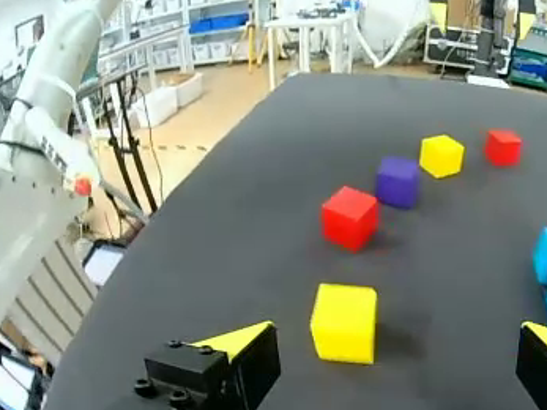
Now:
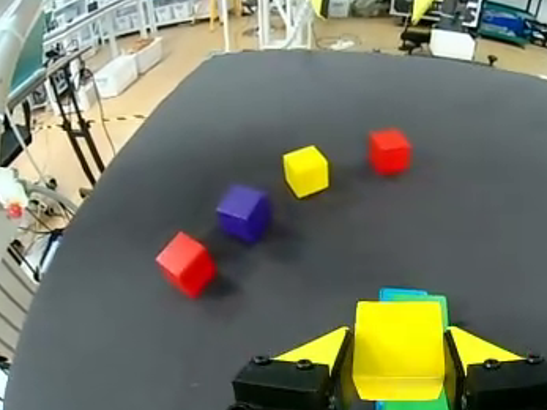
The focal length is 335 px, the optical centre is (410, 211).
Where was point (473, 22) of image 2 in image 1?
[504, 69]
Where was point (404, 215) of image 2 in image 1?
[526, 194]
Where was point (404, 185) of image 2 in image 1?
[518, 174]
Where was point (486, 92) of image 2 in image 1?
out of view
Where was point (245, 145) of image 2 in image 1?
[366, 139]
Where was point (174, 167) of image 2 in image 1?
[295, 151]
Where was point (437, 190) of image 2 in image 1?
[545, 179]
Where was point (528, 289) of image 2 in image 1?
out of view
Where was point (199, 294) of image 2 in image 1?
[357, 246]
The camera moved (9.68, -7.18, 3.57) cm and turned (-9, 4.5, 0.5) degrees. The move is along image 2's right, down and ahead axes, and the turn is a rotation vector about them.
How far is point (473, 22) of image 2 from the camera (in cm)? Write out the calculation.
Same point in image 1: (504, 69)
Lens distortion: too large to triangulate
Depth: about 324.8 cm
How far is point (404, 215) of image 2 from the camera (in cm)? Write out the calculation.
Same point in image 1: (526, 194)
Lens distortion: too large to triangulate
Depth: about 28.8 cm
